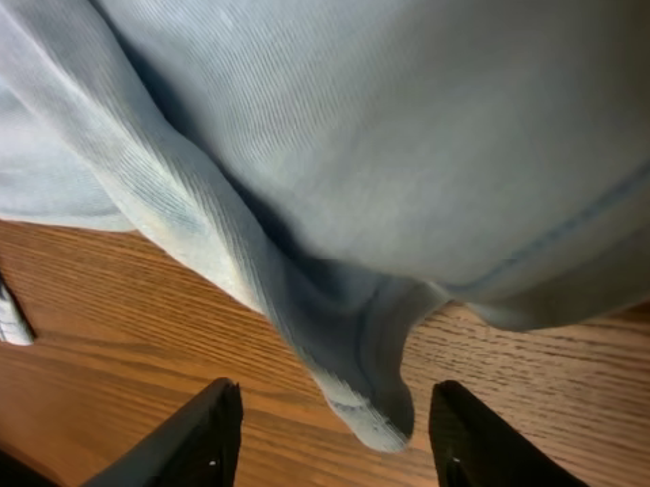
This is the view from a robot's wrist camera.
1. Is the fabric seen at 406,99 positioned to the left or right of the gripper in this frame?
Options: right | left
right
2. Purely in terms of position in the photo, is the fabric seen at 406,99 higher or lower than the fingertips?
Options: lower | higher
higher
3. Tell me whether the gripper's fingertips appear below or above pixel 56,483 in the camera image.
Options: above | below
above
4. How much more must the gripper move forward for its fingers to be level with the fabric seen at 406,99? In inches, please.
0.9 inches.
